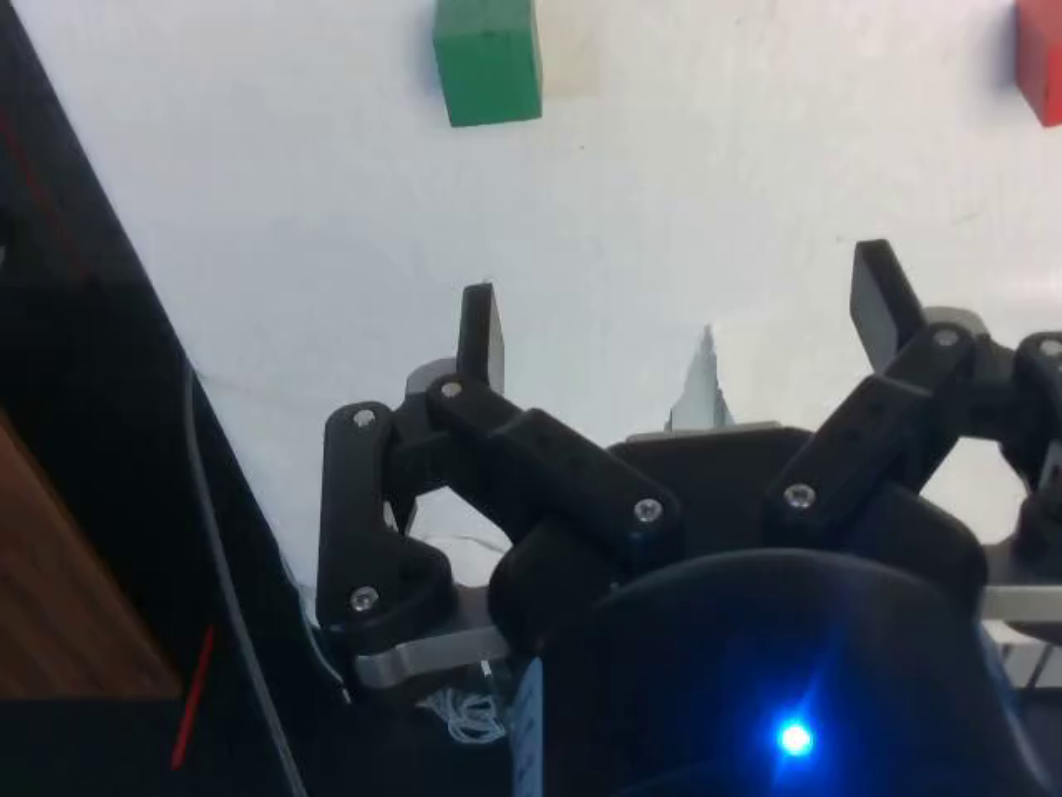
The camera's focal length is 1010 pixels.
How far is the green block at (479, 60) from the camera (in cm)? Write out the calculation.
True span ~ 5.1 cm
Edge pixels: (437, 65), (540, 55)
Span in pixels = sqrt((540 - 437)**2 + (65 - 55)**2) = 103 px
Distance from the camera = focal length * true span / span in pixels = 1010 * 5.1 / 103 = 50.0 cm
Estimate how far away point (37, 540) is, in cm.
150.1
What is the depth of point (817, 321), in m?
0.683
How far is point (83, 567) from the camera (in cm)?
154.4
